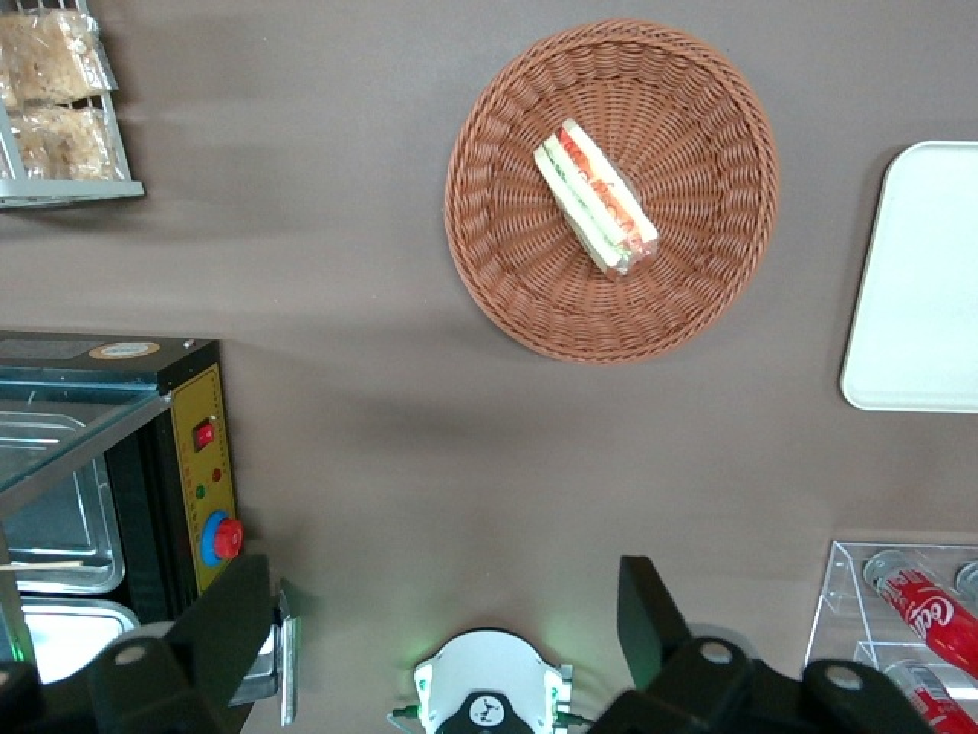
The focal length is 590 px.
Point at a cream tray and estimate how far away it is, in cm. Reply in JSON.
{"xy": [925, 276], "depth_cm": 58.5}
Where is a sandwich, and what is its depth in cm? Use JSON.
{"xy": [595, 199], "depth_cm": 48.6}
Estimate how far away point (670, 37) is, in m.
0.480
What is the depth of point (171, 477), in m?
0.561
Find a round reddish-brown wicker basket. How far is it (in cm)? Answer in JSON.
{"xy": [520, 259], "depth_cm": 58.5}
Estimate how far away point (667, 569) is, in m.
0.708
